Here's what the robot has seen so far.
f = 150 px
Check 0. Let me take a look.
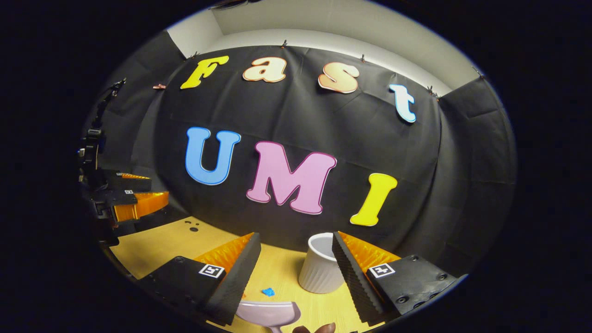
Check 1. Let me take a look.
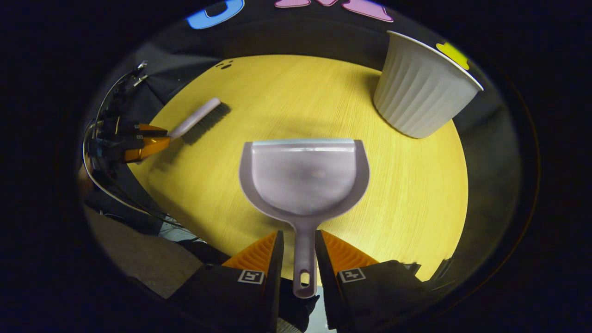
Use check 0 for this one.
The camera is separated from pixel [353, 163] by 24 inches.
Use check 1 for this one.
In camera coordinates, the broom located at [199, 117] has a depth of 10 inches.
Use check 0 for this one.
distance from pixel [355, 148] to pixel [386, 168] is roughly 7 inches
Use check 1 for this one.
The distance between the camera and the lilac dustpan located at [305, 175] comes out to 8 inches.
